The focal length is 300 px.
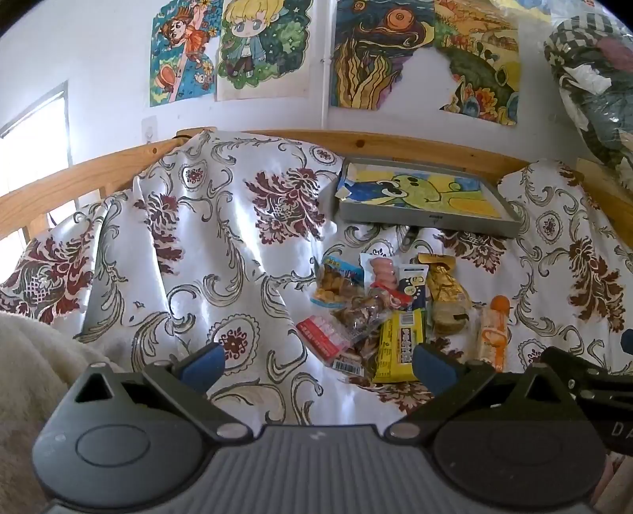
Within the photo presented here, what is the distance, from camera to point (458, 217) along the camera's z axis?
46.1 centimetres

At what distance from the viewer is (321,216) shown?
51.2cm

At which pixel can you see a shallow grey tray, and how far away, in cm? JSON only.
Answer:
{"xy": [427, 221], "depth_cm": 47.6}

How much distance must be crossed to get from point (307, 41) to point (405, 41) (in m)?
0.254

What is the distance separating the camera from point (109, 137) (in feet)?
2.453

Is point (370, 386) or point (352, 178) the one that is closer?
point (370, 386)

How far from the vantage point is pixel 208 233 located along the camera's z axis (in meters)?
0.411

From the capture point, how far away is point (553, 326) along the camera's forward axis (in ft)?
1.063

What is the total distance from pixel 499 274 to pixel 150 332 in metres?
0.486

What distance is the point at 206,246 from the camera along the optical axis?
15.72 inches

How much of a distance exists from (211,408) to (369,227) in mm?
474

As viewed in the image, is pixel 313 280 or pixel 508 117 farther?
pixel 508 117

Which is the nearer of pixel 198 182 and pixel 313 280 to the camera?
pixel 313 280

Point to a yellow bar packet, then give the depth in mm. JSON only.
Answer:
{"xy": [400, 346], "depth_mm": 307}

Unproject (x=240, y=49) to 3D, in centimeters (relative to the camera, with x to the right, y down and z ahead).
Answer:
(-21.4, -60.9, 60.0)

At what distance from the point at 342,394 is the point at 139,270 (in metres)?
0.245

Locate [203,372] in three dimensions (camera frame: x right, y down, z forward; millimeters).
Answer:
(-47, 40, 109)

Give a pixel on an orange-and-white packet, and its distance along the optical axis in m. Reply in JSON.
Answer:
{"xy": [494, 336], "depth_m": 0.287}

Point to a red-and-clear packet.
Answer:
(326, 337)

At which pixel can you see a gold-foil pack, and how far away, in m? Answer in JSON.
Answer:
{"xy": [444, 292], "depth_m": 0.401}

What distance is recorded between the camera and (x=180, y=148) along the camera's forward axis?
53.0cm

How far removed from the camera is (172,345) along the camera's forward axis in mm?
233
